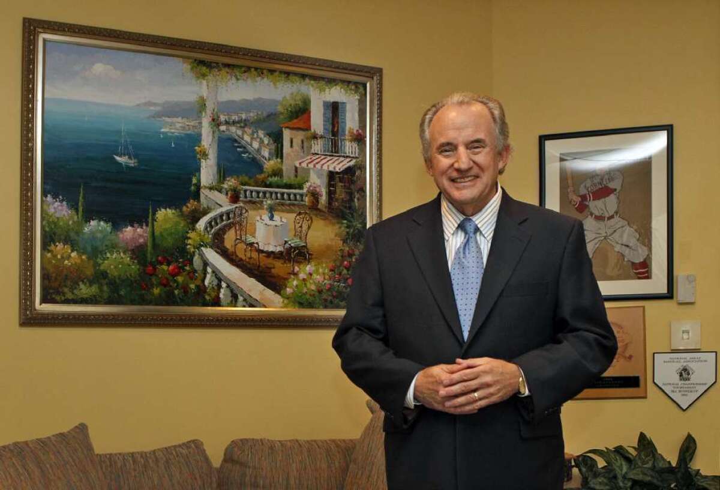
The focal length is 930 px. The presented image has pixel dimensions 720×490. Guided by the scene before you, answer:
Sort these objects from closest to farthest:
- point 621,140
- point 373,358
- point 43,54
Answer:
point 373,358 < point 43,54 < point 621,140

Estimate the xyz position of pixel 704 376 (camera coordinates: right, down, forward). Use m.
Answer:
(1.36, 0.52, 3.69)

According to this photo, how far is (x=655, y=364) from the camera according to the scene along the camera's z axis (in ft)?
12.4

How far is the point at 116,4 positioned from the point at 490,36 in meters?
1.77

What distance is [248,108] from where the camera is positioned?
3.75 meters

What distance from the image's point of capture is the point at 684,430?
146 inches

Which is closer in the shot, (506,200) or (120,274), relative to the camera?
(506,200)

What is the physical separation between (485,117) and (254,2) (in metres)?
1.93

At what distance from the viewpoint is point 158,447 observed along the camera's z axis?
3.47 meters

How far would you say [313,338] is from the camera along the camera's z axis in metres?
3.82

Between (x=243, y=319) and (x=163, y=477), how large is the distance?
70 cm

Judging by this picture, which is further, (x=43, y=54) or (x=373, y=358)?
(x=43, y=54)

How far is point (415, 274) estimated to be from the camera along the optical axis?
2.09m

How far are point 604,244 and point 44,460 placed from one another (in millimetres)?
2353

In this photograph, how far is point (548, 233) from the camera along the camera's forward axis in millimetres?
2070

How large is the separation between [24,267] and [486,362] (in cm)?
195

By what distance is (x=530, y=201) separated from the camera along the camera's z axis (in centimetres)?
412

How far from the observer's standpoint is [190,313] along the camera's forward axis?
3.53 metres

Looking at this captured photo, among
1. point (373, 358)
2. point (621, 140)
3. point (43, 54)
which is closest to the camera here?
point (373, 358)

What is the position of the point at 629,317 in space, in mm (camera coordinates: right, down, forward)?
(1109, 298, 3834)

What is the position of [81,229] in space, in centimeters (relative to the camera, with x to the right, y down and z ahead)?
(-100, -5, 334)

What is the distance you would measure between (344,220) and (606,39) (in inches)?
53.8

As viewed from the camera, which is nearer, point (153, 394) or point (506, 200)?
point (506, 200)
